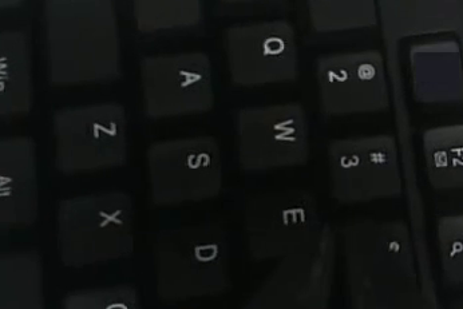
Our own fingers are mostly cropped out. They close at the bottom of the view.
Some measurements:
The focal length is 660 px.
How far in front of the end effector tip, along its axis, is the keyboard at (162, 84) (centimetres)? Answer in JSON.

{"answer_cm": 4}

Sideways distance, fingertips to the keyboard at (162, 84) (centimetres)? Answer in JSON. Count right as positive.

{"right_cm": -4}

